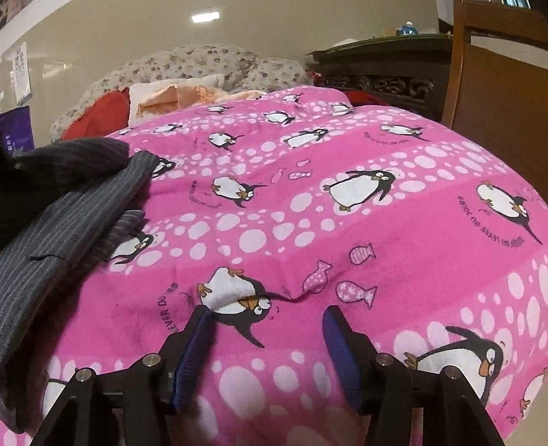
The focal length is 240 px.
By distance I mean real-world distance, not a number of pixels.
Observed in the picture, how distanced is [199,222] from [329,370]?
12.7 cm

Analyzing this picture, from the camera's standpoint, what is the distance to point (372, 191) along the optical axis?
0.497 ft

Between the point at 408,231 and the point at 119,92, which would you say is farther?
the point at 119,92

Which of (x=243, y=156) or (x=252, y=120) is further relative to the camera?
(x=252, y=120)

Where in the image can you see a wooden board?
[518, 102]

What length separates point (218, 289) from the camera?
0.372 ft

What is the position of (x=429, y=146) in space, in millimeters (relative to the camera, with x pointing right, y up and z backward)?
(135, 70, -174)

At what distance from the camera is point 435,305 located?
0.086 m

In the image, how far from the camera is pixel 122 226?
0.167 m

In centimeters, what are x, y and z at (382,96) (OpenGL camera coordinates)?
(36.0, 42.9, -67.6)

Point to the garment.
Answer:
(44,248)

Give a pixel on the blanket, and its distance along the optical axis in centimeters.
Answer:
(380, 248), 11.7 centimeters

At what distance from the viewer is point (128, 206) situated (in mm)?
193

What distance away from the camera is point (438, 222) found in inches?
4.58

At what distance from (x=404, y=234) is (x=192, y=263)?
0.118 meters

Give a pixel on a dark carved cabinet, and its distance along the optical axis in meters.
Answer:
[380,78], 0.663 meters

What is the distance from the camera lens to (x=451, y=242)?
0.105 metres

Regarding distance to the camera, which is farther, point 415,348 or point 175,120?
point 175,120

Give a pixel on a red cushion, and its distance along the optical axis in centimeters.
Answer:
[99, 118], 75.2 centimeters

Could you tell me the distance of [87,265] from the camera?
5.03 inches

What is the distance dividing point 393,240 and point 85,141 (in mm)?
256

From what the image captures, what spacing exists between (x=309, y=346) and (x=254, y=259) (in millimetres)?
58
